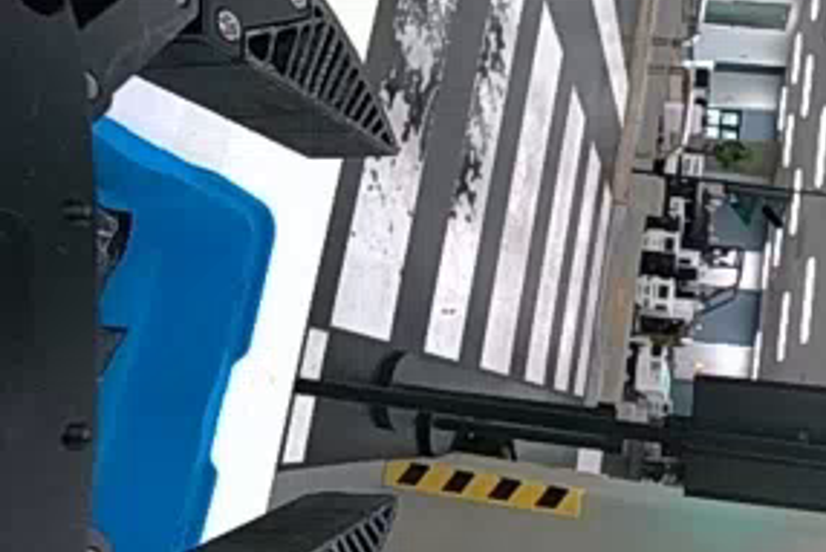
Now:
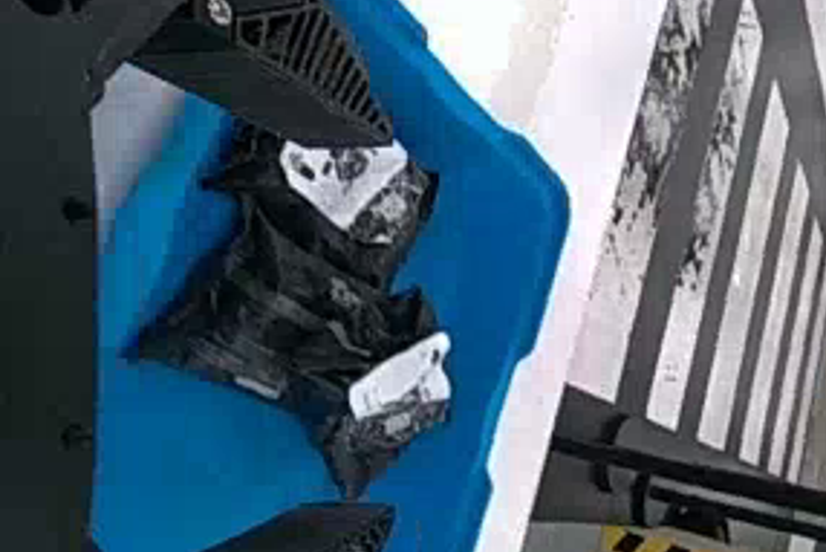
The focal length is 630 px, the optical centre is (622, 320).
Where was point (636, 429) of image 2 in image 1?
[416, 363]
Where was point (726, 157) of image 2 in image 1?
[496, 84]
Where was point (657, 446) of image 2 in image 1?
[437, 379]
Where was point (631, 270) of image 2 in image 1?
[398, 206]
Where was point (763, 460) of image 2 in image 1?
[549, 378]
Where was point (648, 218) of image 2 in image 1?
[413, 151]
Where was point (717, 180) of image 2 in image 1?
[488, 108]
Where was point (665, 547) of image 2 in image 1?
[450, 474]
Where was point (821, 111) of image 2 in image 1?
[595, 34]
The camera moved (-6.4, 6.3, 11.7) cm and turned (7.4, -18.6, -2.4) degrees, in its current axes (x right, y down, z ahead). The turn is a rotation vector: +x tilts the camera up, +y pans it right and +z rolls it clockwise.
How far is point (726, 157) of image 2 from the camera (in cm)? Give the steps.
Same point in image 1: (496, 84)
Lens distortion: small
Without the rotation = (496, 84) rotated by (-7.4, 18.6, 2.4) degrees = (712, 175)
Shift in y = 175 − 157 = 18 px
Pixels from centre = 175 − 320 = -145 px
Depth = (focal length × move down − pixels from centre × move ahead) / shift = (630 × 6.3 − (-145) × 11.7) / 18 = (3969 − (-1696.5)) / 18 = 5665.5 / 18 = 314.8 cm
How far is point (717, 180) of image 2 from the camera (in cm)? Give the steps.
Same point in image 1: (488, 108)
Lens distortion: small
Without the rotation = (488, 108) rotated by (-7.4, 18.6, 2.4) degrees = (703, 197)
Shift in y = 197 − 180 = 17 px
Pixels from centre = 197 − 320 = -123 px
Depth = (focal length × move down − pixels from centre × move ahead) / shift = (630 × 6.3 − (-123) × 11.7) / 17 = (3969 − (-1439.1)) / 17 = 5408.1 / 17 = 318.1 cm
